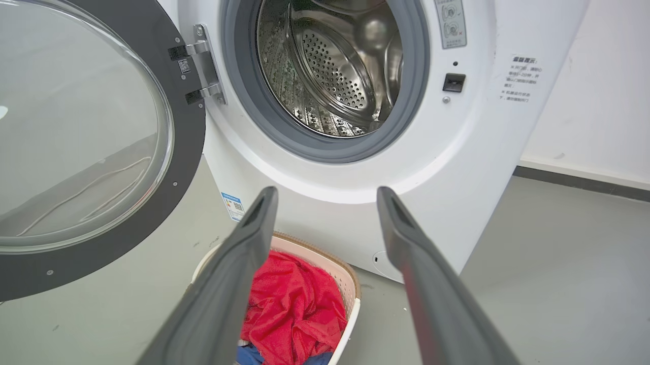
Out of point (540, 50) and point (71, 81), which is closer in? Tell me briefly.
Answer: Of the two, point (540, 50) and point (71, 81), the one nearest the camera is point (540, 50).
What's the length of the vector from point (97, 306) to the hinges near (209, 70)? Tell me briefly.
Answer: The actual distance between point (97, 306) and the hinges near (209, 70) is close to 25.5 in.
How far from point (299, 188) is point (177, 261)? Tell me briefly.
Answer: Measured point to point, point (177, 261) and point (299, 188) are 17.6 in apart.
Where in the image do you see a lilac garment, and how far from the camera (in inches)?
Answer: No lilac garment in view, so I can't say.
